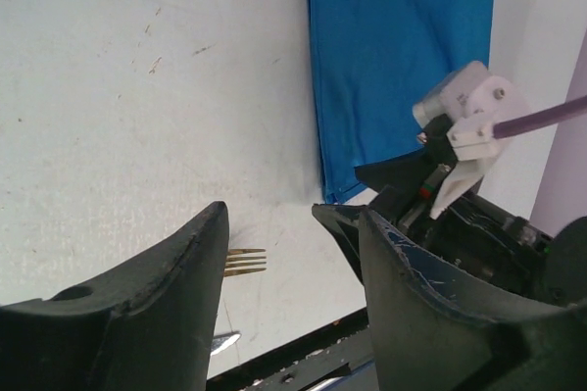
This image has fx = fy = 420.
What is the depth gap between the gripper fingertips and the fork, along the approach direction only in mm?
76 mm
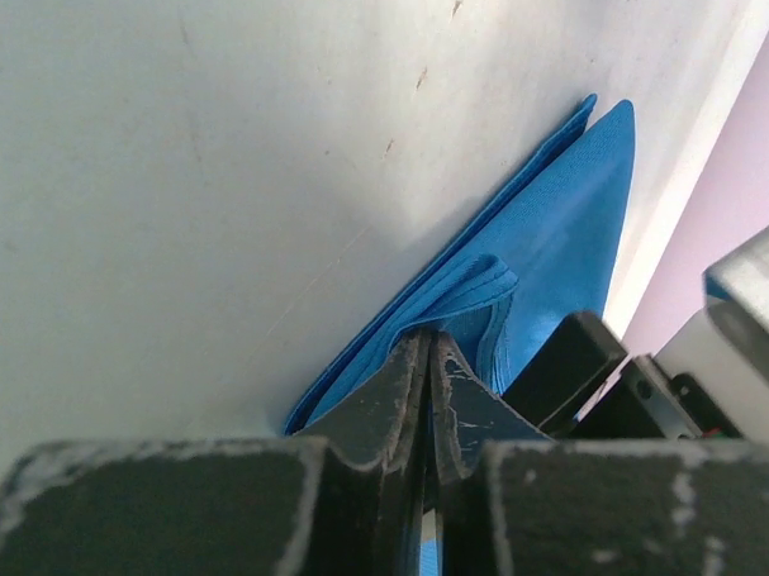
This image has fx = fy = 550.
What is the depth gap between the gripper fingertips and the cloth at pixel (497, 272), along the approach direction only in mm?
17 mm
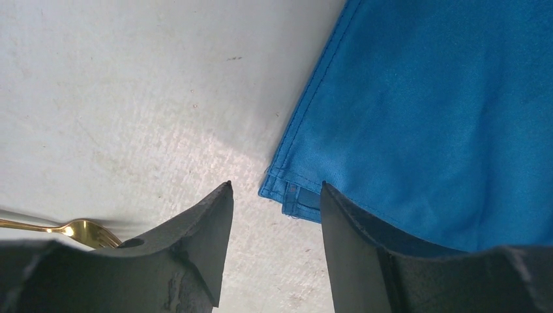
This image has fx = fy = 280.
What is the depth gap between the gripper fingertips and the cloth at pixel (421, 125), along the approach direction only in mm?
35 mm
